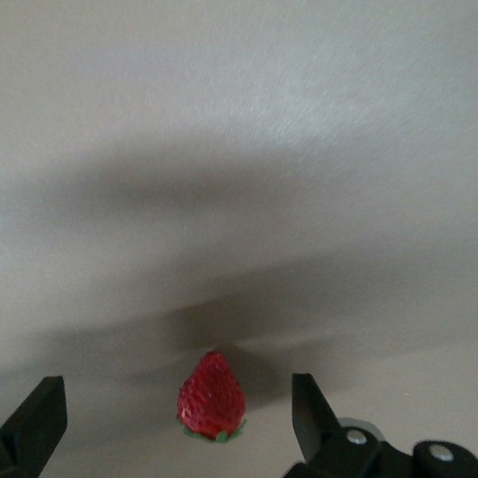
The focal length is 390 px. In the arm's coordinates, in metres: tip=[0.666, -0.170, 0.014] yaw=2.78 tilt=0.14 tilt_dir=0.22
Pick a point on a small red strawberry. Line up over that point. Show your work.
Small red strawberry: at (212, 403)
Where the gripper would land: (184, 363)
Offset right in the picture ≈ 0.014 m
Offset up in the picture ≈ -0.009 m
Picture right, in the arm's axes = (cos(yaw), sin(yaw)) = (cos(2.78), sin(2.78)) = (-0.935, 0.354)
Picture up, in the arm's axes = (-sin(yaw), cos(yaw)) = (-0.354, -0.935)
Move = offset right · picture right + offset up · picture up = 0.014 · (-0.935, 0.354) + (-0.009) · (-0.354, -0.935) = (-0.010, 0.013) m
Goal = tip + move = (0.666, -0.170) + (-0.010, 0.013) = (0.656, -0.157) m
Distance to move = √((-0.010)² + 0.013²) = 0.016 m
Lined up before the move (within 0.02 m)? 0.016 < 0.02, so yes
